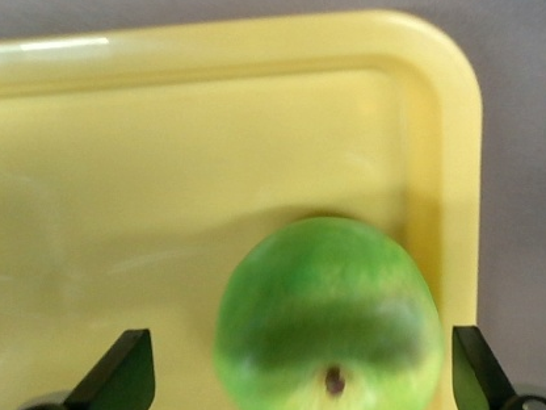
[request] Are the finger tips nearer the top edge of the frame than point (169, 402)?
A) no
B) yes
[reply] B
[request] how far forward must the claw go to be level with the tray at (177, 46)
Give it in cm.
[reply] 1.4 centimetres
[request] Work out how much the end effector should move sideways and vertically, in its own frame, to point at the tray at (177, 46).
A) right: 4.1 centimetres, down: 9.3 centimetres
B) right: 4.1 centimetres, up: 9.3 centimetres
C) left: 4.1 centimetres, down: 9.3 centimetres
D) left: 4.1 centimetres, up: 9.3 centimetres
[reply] D
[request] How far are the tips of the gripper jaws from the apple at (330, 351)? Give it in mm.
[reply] 11 millimetres
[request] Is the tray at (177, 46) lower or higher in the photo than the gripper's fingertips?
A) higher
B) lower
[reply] A
